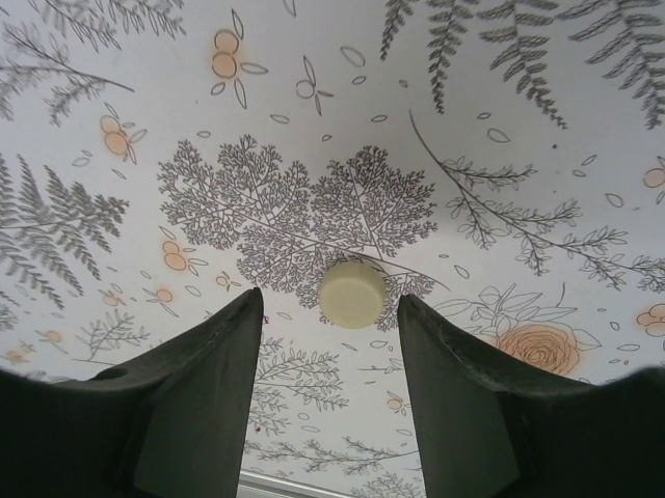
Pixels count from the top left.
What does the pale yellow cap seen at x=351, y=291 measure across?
~2.9 cm
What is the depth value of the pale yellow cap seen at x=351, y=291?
~17.9 cm
